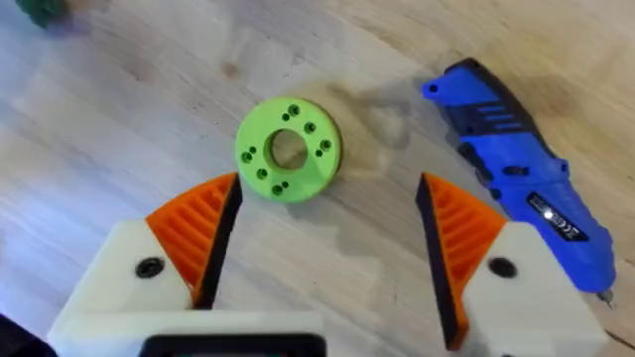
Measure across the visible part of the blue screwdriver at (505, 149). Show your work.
Physical size ≈ 18.5 cm
Edges: (444, 73), (612, 282)
Size in pixels = sqrt((612 - 444)^2 + (282 - 73)^2) = 268 px
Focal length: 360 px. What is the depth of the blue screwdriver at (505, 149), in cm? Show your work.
Depth = focal length * physical size / size in pixels = 360 * 18.5 / 268 = 24.9 cm
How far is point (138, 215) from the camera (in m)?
0.36
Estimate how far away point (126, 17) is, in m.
0.33
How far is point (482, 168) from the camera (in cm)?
27.0
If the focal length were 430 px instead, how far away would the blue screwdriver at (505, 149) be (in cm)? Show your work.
Depth = focal length * physical size / size in pixels = 430 * 18.5 / 268 = 29.7 cm
